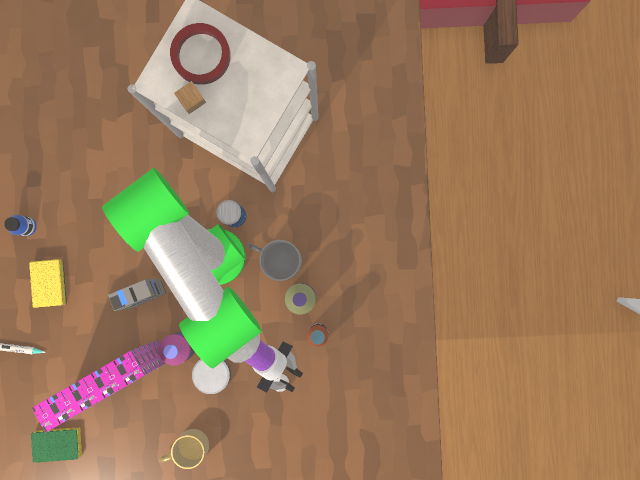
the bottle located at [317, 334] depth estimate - 1.9 m
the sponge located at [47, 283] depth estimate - 2.0 m
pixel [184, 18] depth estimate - 1.5 m
